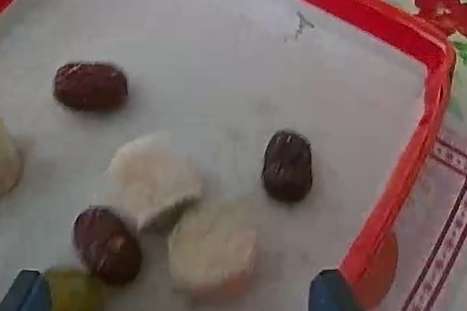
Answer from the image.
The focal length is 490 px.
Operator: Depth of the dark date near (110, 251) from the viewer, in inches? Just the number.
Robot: 6.2
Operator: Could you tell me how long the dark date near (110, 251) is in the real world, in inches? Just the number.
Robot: 1.1
